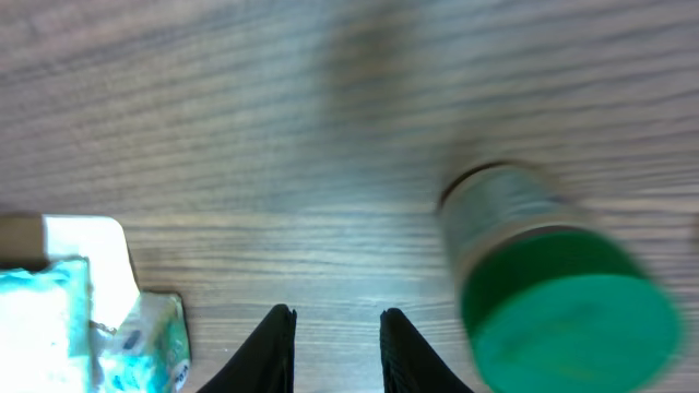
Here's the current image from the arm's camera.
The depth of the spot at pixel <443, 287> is 21.7 centimetres.
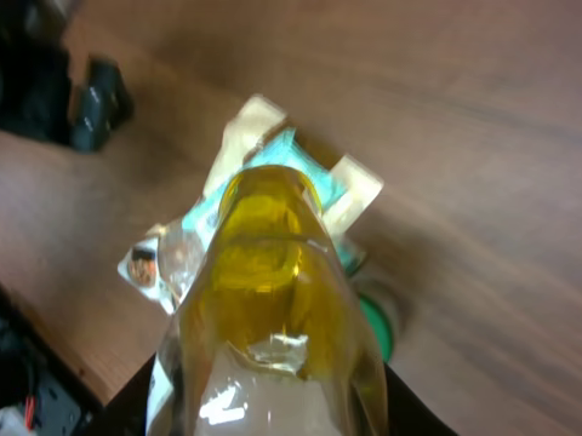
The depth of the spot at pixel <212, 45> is 41.4 centimetres.
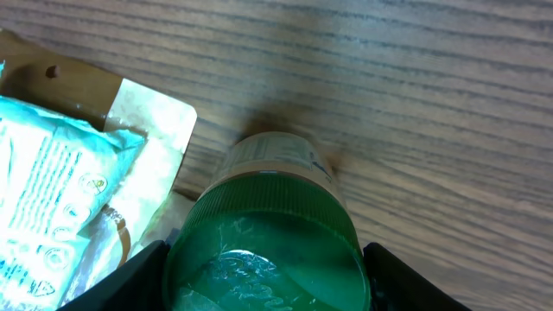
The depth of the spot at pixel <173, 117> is 15.8 centimetres.
